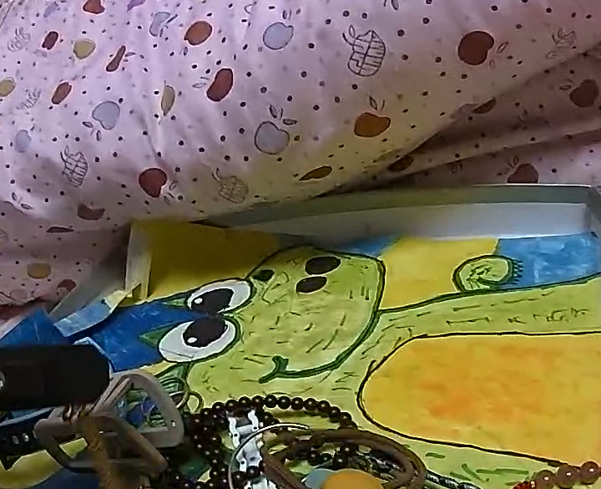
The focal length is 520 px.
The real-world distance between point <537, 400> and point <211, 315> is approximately 8.1 inches.
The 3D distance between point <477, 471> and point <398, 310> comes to 4.5 inches.
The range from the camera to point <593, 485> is 5.7 inches.
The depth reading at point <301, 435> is 7.9 inches.
